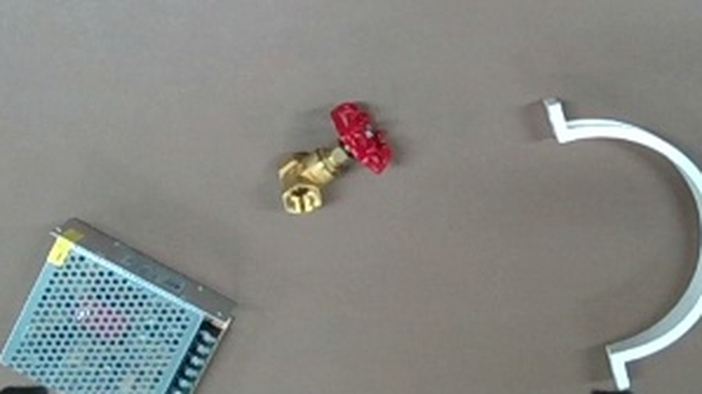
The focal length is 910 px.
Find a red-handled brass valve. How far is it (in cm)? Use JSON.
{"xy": [308, 170], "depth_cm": 58.7}
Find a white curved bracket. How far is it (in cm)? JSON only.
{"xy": [684, 315], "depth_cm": 59.4}
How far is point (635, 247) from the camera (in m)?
0.61
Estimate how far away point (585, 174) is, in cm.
61.0
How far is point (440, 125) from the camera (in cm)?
61.0
